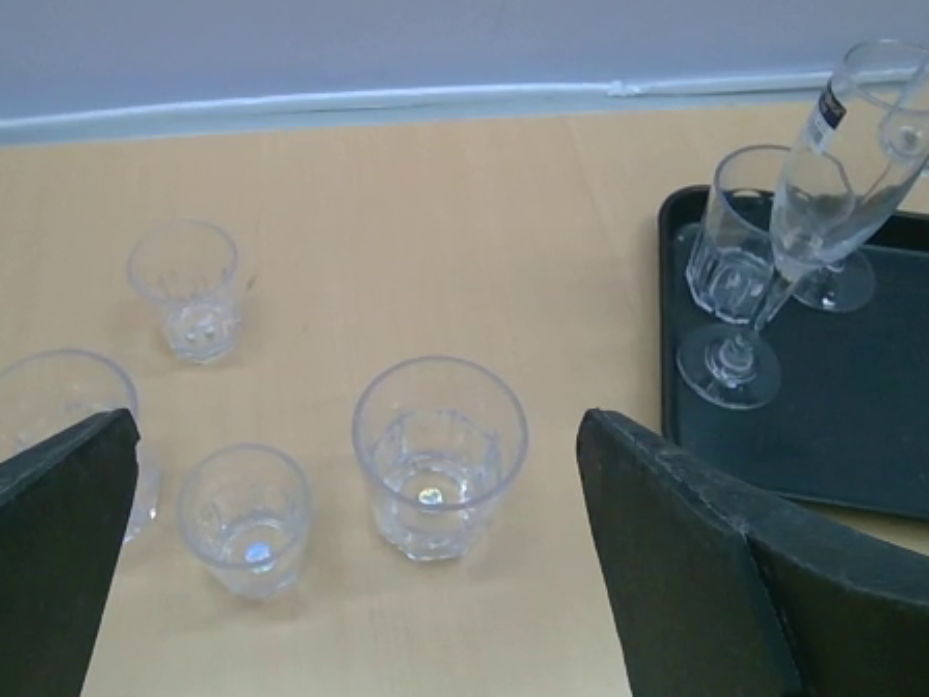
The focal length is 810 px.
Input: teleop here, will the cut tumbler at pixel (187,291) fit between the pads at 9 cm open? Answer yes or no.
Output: Yes
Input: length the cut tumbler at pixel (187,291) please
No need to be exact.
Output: 9 cm
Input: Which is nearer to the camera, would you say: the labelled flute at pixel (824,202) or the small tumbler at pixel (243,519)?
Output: The labelled flute
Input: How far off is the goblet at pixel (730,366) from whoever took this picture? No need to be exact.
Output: 50 cm
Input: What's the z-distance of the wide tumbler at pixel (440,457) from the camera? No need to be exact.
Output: 47 cm
